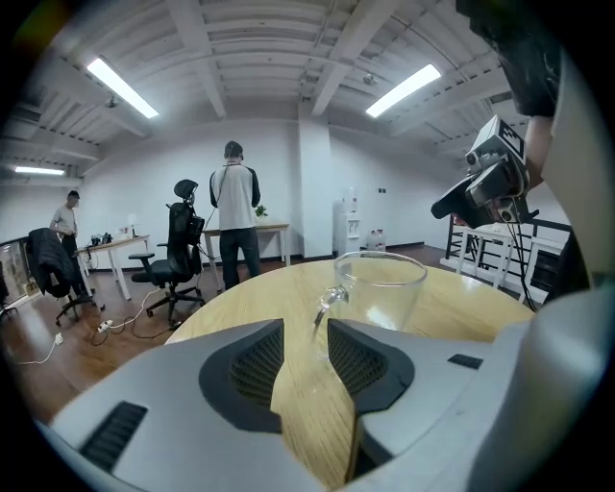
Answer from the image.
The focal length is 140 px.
I'd like the distance from the camera to pixel (279,299). A rough figure will do. Say it as you would aloud. -> Twenty-five centimetres
What's the depth to pixel (289,215)? A rough figure will do. Say it as you would aloud. -> Two hundred fifty-six centimetres
Between pixel (289,215) and pixel (279,299), what's the distance? A rough figure will do. Say it as you would aloud. -> Two hundred forty centimetres
Which is closest to the camera between pixel (233,223) and pixel (267,207)? -> Pixel (233,223)
I'm wondering how far pixel (424,258) is from pixel (398,252). A rough figure will do. Say it as you would aloud. -> Fifty-nine centimetres
Distance of pixel (398,252) from the lens? A rough figure will do. Say it as you would aloud. -> Two hundred ninety-five centimetres
Pixel (424,258) vs pixel (419,218), which is nearer the lens? -> Pixel (424,258)
